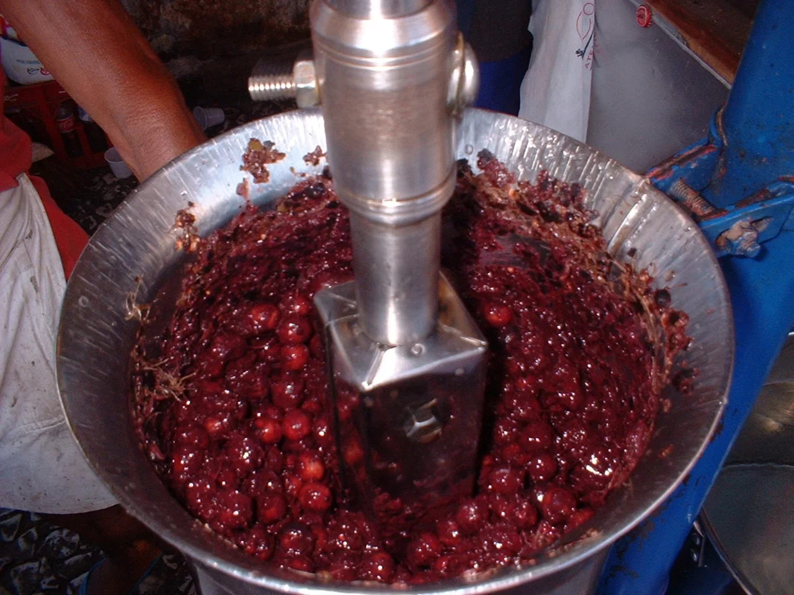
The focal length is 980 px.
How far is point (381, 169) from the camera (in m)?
0.387
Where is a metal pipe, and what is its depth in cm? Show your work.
Pixel: (397, 277)
Edge pixels: (393, 227), (402, 344)
Apparent size = √((402 - 393)² + (344 - 227)²) = 117 px
Real size ≈ 5.5 cm
Depth = focal length × real size / apparent size = 980 × 5.5 / 117 = 46.1 cm
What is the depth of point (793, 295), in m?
0.597
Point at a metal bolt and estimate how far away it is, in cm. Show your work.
Pixel: (286, 83)
Edge pixels: (249, 82), (316, 84)
Apparent size = √((316 - 249)² + (84 - 82)²) = 67 px
Real size ≈ 2.8 cm
Depth = focal length × real size / apparent size = 980 × 2.8 / 67 = 41.0 cm
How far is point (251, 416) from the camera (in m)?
0.665
